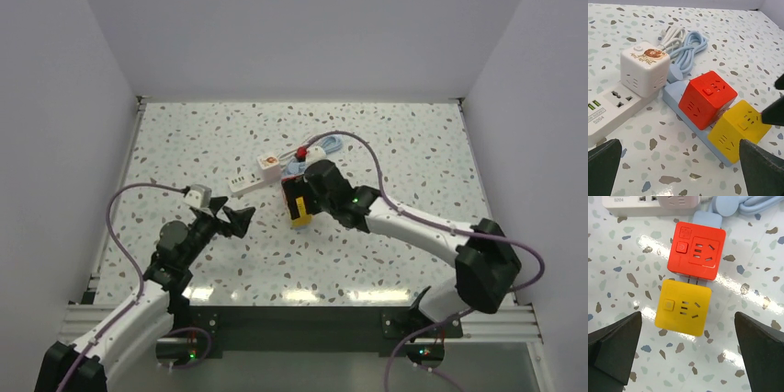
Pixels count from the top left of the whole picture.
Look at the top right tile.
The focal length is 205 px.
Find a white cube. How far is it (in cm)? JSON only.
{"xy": [645, 69], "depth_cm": 27.8}
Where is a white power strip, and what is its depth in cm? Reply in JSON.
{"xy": [606, 110], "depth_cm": 28.8}
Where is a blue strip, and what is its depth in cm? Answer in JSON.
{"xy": [673, 95], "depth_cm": 35.1}
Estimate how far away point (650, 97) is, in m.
0.345
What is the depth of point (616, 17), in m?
0.492
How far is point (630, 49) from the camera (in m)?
0.297
